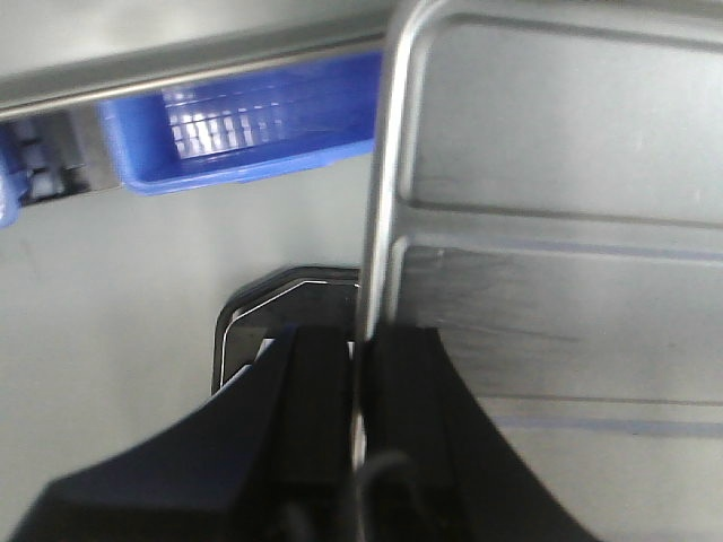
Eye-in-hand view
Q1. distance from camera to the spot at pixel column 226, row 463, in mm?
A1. Roughly 67 mm.

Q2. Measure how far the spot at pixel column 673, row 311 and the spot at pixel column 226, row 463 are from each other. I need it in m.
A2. Looks like 0.106 m.

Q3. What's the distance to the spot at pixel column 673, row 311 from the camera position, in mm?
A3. Maybe 125 mm.

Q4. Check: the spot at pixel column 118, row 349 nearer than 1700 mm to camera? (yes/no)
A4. Yes.

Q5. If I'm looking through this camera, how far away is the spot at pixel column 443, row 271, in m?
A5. The depth is 0.117 m.

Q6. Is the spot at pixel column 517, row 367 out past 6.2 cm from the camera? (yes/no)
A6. Yes.

